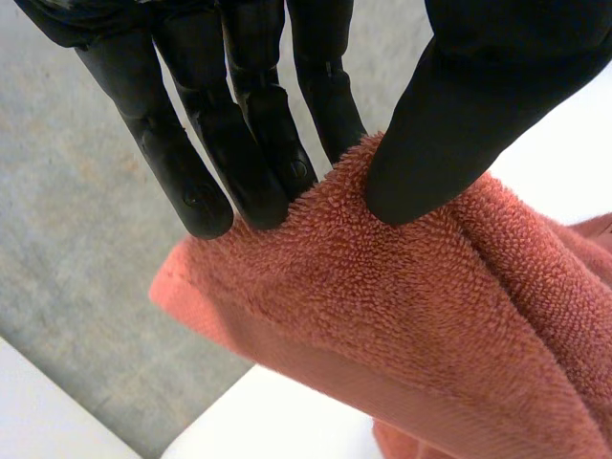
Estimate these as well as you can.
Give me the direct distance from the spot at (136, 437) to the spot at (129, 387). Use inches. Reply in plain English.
They're about 3.6 inches apart.

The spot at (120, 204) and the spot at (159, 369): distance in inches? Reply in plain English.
~11.5 inches

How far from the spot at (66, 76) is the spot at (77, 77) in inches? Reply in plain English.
About 0.6 inches, straight-line.

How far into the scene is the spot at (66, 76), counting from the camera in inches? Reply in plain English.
The spot at (66, 76) sits about 22.6 inches away.

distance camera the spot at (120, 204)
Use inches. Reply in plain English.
I'd estimate 24.1 inches.

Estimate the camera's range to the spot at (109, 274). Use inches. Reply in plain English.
Looks like 24.3 inches.

